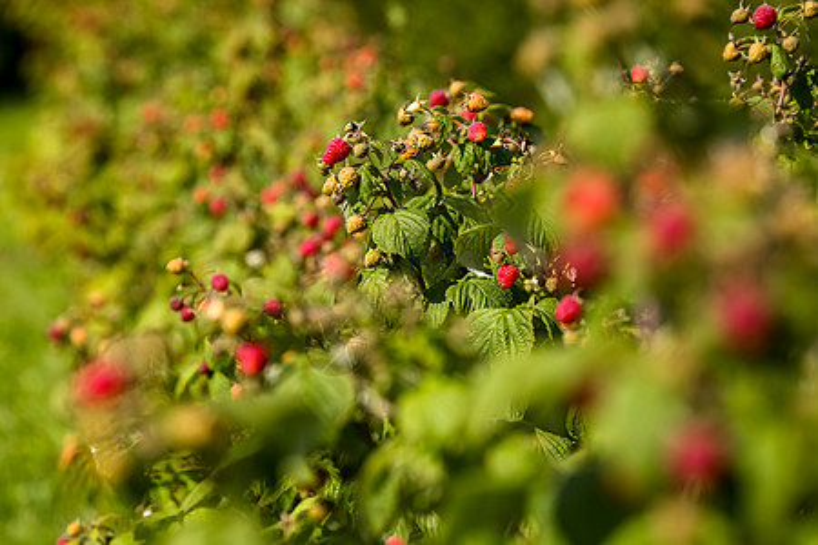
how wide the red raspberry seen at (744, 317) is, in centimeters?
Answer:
around 1.8 centimetres
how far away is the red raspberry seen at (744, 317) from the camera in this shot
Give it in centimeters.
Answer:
around 41.8 centimetres
